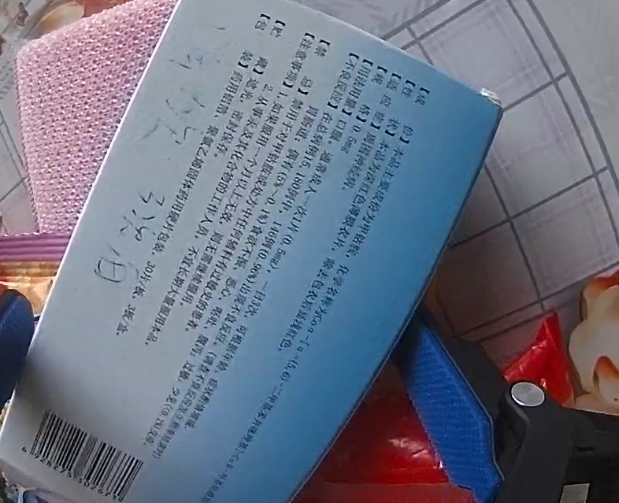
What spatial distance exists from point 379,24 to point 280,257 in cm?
8.6

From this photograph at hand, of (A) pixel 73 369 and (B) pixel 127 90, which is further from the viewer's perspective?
(B) pixel 127 90

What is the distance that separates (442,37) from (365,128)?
0.216 ft

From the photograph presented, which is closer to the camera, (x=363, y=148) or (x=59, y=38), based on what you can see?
(x=363, y=148)

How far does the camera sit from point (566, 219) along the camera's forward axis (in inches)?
5.51

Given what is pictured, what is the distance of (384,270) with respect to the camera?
3.74 inches

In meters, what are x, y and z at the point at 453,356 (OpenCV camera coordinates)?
(0.029, 0.022, 0.093)

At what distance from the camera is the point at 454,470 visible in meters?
0.084

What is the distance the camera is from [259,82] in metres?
0.087

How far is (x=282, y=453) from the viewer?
101mm

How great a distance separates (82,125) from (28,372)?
3.22 inches

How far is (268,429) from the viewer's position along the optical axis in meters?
0.100

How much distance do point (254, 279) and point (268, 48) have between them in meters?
0.044

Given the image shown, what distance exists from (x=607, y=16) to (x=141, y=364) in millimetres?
157

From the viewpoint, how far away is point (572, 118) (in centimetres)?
12.9

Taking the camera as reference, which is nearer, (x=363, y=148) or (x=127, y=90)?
(x=363, y=148)

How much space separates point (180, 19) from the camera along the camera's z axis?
8.4cm

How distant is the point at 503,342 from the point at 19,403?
148 millimetres

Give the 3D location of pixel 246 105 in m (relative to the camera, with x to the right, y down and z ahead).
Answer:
(-0.012, -0.027, 0.088)

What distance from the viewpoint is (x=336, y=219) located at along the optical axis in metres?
0.092

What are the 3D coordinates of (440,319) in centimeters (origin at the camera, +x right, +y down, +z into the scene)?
(4.5, 2.4, 16.2)
